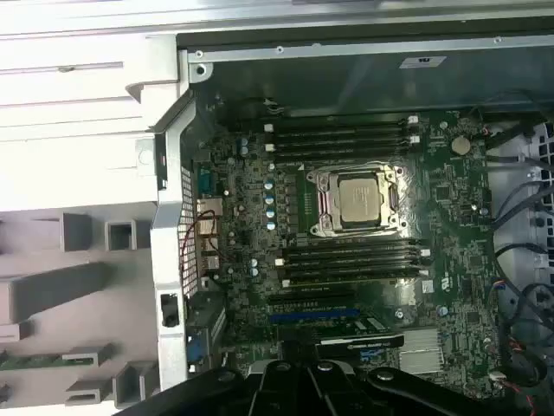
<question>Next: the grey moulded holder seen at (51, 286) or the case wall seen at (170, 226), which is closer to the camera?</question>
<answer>the case wall</answer>
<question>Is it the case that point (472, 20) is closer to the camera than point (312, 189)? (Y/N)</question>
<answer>Y</answer>
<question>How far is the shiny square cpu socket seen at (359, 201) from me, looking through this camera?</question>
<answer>35.3 centimetres</answer>
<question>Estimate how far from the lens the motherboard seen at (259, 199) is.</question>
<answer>35.8 centimetres</answer>
